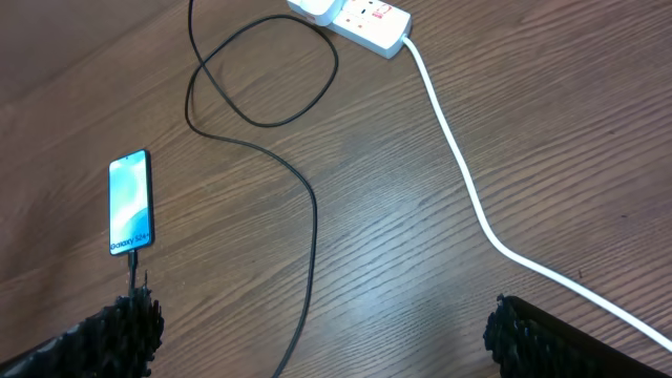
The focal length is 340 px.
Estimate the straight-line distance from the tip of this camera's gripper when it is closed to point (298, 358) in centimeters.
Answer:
35.3

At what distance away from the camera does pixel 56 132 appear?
62.8 centimetres

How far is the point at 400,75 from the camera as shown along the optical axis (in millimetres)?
466

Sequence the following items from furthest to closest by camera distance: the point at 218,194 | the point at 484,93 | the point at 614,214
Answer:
1. the point at 218,194
2. the point at 484,93
3. the point at 614,214

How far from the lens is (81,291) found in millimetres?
513

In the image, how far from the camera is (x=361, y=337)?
390 millimetres

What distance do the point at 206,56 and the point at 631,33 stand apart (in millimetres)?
596

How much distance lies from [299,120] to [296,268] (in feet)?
0.680

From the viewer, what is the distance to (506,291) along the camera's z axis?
0.363m

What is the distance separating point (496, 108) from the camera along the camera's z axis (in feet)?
1.374

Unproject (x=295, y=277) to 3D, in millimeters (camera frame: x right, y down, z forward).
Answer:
(-47, 113, 430)

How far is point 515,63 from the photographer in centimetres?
42.7

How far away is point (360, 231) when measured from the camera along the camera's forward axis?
0.424 meters

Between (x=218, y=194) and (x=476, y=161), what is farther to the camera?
(x=218, y=194)

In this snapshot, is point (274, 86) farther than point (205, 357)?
Yes

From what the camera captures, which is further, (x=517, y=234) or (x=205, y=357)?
(x=205, y=357)

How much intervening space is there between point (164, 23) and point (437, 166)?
0.564 meters

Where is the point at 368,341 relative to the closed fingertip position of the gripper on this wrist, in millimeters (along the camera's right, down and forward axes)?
(40, 141, 293)

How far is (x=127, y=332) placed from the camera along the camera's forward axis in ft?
0.257

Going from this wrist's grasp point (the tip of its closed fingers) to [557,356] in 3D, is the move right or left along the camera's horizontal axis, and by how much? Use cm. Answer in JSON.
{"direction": "right", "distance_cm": 4.8}

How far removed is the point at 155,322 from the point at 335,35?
501 mm

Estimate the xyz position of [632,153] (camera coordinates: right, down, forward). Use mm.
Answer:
(325, -37, 366)

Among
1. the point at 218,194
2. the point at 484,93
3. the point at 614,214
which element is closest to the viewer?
the point at 614,214

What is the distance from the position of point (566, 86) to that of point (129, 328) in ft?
1.589

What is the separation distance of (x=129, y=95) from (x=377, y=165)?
1.542 ft

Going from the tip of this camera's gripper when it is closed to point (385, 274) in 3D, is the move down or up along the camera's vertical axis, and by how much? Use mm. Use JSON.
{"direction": "down", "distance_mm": 67}

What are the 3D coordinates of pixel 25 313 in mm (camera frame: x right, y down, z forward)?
(-482, 197, 530)
